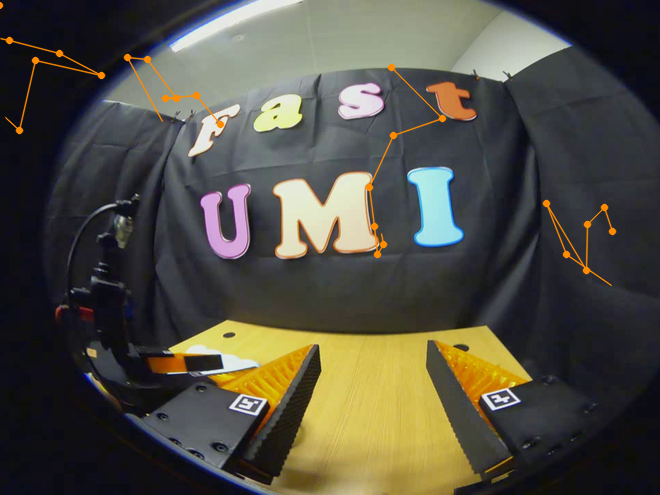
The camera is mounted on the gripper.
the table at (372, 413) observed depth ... 34.6 centimetres.
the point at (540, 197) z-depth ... 56.5 centimetres.
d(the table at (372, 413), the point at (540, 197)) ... 104.5 centimetres.
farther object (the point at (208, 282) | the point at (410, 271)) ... The point at (208, 282).
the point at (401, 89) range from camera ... 69.6 centimetres.
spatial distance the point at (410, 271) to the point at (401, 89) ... 90.3 centimetres.
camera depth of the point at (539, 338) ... 53.0 centimetres.
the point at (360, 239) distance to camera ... 74.4 centimetres.
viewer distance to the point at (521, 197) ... 60.7 centimetres.
